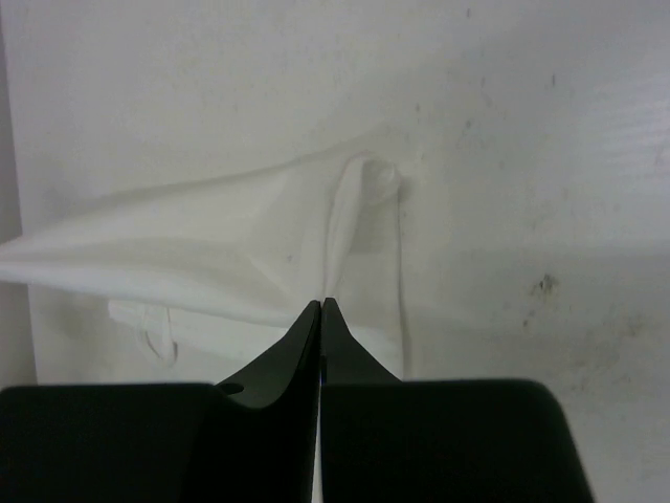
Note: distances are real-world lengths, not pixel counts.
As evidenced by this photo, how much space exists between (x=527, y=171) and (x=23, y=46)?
68.2cm

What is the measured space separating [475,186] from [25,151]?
0.661 meters

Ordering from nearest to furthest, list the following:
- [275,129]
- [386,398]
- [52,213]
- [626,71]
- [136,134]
[386,398], [626,71], [275,129], [136,134], [52,213]

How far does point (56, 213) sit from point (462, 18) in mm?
540

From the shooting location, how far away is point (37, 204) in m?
0.568

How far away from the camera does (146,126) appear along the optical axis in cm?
35.7

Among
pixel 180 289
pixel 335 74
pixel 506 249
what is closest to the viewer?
pixel 506 249

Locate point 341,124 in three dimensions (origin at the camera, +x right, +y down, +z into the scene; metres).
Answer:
(0.003, -0.070, 0.222)

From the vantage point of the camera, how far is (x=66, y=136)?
1.566 feet

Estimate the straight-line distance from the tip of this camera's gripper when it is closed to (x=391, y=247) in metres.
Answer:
0.071

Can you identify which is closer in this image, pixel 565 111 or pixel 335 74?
pixel 565 111

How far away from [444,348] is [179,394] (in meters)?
0.176

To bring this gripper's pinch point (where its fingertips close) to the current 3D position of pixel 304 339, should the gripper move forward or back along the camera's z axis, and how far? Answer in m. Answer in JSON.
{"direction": "back", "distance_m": 0.044}

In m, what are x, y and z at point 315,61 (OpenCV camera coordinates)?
(-0.012, -0.109, 0.230)

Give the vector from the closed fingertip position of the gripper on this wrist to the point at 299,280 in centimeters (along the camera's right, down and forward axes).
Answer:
(-1.7, -0.4, 9.5)

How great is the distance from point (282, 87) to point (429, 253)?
0.137 m

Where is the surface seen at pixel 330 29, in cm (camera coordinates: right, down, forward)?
(-0.4, -12.2, 22.2)

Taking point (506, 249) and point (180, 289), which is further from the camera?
point (180, 289)

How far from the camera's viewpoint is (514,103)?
166 mm

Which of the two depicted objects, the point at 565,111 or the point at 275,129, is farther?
the point at 275,129

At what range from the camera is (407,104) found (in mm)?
196

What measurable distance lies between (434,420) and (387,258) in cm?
17.9

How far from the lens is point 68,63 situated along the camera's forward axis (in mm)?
458

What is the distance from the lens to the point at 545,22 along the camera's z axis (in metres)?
0.156

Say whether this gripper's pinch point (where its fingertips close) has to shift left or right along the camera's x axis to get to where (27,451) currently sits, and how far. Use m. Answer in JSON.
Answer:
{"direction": "left", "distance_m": 0.018}

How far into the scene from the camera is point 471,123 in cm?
17.7

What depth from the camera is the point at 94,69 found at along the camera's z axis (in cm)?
41.5
